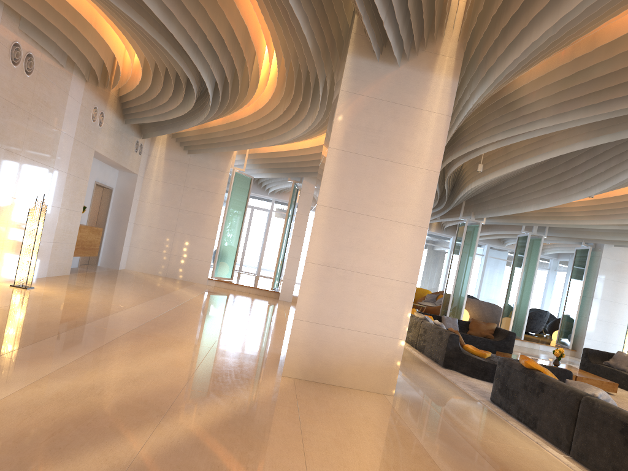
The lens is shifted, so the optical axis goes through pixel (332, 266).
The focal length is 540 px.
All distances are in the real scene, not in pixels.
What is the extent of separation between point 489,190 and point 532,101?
785 centimetres

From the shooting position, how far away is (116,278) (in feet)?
40.5

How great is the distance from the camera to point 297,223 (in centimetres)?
1536

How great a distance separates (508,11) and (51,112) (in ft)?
24.2

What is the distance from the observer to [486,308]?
61.7ft

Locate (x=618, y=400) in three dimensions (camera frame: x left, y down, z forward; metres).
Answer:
(-4.74, 2.22, 9.02)

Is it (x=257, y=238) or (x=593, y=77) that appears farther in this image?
(x=257, y=238)

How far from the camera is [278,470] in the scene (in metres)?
3.27

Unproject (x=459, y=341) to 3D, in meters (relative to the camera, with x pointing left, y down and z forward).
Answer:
(-2.08, 1.22, 8.91)

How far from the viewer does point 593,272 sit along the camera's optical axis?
54.3 feet

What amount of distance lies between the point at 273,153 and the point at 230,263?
11.7 feet

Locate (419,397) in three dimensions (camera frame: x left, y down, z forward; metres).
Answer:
(-0.99, 1.48, 6.19)

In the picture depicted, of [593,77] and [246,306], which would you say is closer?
[593,77]

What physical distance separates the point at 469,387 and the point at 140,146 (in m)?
10.9

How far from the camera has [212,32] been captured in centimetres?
670

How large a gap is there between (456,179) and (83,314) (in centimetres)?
972

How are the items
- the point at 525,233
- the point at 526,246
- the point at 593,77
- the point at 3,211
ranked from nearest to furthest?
the point at 593,77 → the point at 3,211 → the point at 526,246 → the point at 525,233

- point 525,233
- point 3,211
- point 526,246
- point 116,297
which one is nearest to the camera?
point 3,211

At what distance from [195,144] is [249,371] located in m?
10.1

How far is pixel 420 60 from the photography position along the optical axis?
5.90 metres

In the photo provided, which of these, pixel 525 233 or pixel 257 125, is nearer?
pixel 257 125

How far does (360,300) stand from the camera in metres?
5.89

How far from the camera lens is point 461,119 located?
7232mm
